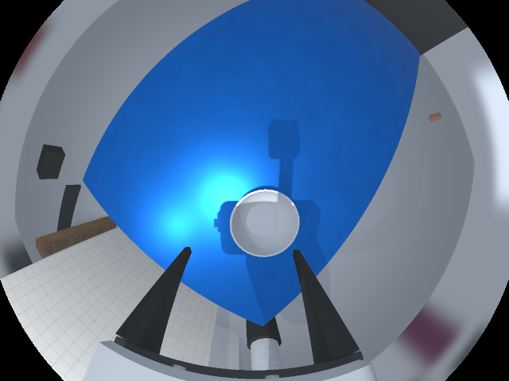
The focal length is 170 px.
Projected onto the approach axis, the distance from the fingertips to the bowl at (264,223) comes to 15 cm.
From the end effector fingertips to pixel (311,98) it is 32 cm.
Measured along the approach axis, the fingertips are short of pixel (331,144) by 21 cm.
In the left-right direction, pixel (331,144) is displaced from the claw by 16 cm right.
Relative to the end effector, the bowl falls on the right.
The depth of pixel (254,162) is 29 cm.
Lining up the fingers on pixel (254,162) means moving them 1 cm right and 3 cm up.
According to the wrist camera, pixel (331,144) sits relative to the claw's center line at 7 cm up.
